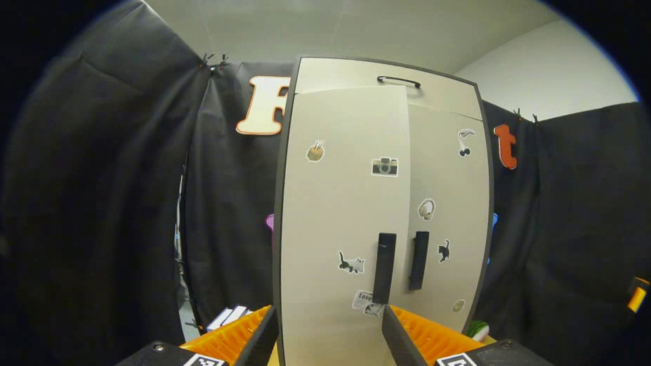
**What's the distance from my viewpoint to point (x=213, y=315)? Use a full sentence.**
The camera is separated from point (x=213, y=315) by 0.682 m.

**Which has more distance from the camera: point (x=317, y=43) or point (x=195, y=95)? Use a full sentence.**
Checking point (x=195, y=95) against point (x=317, y=43), the farther from the camera turns out to be point (x=317, y=43).

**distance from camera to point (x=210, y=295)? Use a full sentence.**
From the lens, point (x=210, y=295) is about 0.691 m away.

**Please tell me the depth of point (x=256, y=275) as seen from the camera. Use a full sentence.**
Point (x=256, y=275) sits 0.748 m from the camera.

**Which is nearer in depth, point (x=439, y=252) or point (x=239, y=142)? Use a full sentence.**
Depth-wise, of point (x=439, y=252) and point (x=239, y=142), the nearer is point (x=439, y=252).

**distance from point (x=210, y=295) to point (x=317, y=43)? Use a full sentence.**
A straight line from point (x=210, y=295) to point (x=317, y=43) would be 2.461 m long.

